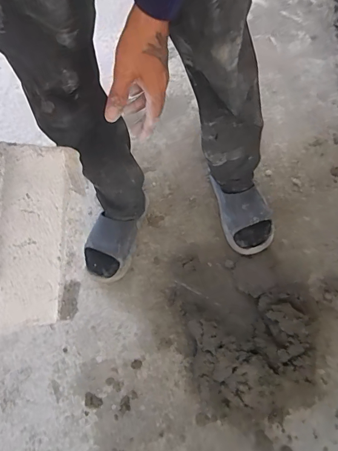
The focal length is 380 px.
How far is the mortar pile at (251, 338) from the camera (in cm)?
73.7
